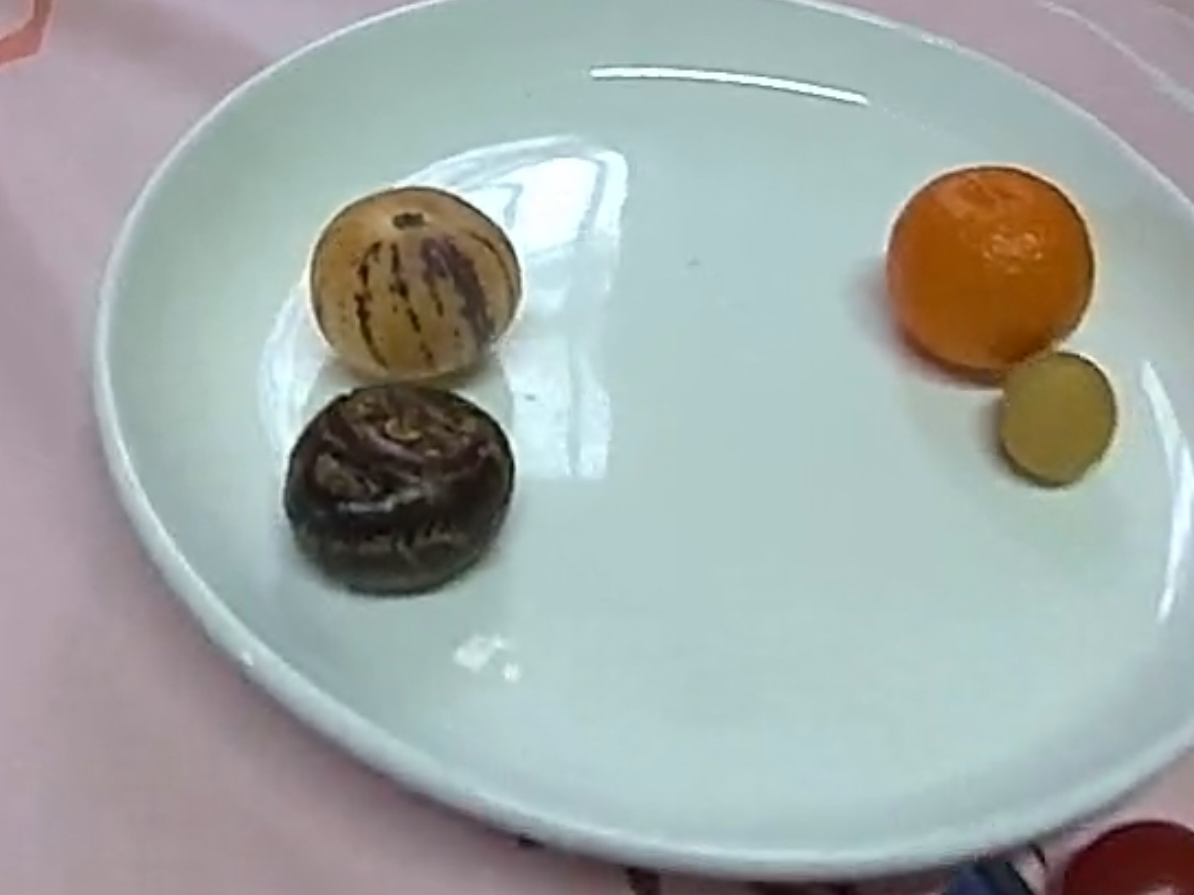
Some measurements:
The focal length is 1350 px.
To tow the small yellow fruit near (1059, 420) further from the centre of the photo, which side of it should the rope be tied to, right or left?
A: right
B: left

A

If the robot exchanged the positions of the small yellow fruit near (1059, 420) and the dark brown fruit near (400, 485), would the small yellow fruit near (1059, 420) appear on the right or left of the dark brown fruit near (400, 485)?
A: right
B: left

B

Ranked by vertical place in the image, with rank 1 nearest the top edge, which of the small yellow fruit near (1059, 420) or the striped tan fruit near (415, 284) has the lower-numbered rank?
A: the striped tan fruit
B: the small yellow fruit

A

